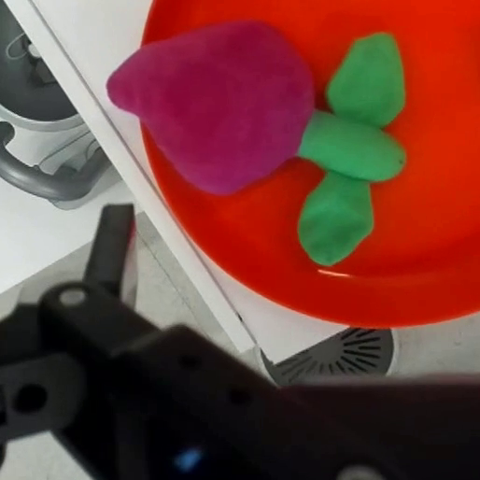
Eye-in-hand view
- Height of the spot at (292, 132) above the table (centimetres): 3.0
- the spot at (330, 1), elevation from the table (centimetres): 0.0
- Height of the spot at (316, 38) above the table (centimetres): 0.0
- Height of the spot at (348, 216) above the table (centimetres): 2.1
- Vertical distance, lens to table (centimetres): 27.4
